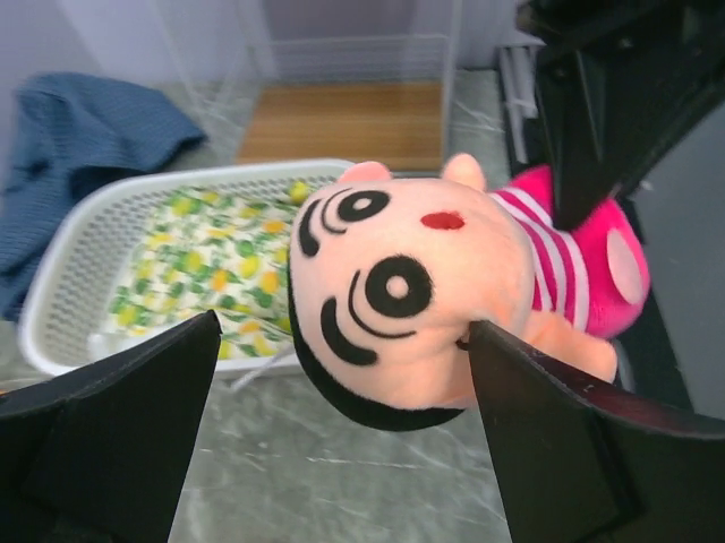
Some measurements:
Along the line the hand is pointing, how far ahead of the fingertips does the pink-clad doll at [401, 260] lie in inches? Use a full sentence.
The remaining forward travel before the fingers are even with the pink-clad doll at [401, 260] is 0.5 in.
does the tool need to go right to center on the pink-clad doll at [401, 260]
yes
